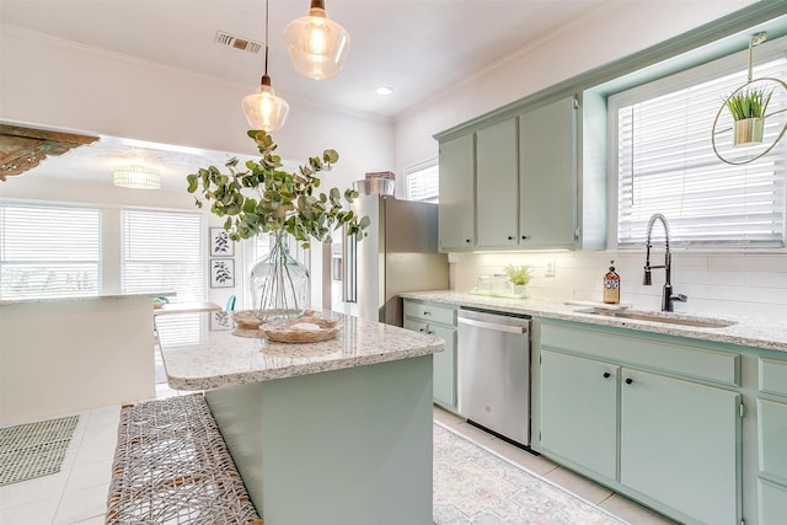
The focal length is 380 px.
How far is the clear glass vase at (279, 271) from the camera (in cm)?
154.9
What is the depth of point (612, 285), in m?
2.473
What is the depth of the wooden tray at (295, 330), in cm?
131.0
